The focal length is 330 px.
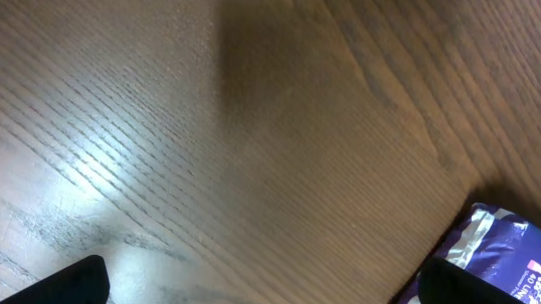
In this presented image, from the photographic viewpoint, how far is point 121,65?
200 mm

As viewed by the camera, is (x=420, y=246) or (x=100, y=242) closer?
(x=100, y=242)

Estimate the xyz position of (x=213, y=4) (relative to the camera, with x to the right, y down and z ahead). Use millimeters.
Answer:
(-35, -91, 202)

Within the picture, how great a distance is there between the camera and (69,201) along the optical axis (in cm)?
21.4

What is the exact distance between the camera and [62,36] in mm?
190

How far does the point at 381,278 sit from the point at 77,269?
0.858ft

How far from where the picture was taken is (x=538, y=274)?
0.235 metres

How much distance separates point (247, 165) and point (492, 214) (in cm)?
19.3

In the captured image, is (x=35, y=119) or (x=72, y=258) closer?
(x=35, y=119)

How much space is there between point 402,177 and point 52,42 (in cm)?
25.8

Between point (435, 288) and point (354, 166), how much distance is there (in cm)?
16.6

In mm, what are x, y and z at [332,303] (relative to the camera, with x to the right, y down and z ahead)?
(53, 131, 279)

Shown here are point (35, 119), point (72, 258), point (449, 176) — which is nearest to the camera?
point (35, 119)

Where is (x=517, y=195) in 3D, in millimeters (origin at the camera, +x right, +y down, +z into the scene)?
(217, 38, 289)

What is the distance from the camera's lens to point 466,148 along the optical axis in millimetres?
266

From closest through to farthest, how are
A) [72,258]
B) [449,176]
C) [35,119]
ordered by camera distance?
1. [35,119]
2. [72,258]
3. [449,176]

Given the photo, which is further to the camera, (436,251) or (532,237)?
(436,251)

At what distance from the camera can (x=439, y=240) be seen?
285mm

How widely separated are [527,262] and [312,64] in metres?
0.208

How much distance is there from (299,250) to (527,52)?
23.3cm

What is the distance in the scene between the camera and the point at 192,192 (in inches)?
9.02

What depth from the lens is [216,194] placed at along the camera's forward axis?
23.3 centimetres

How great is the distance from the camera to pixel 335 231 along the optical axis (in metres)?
0.261
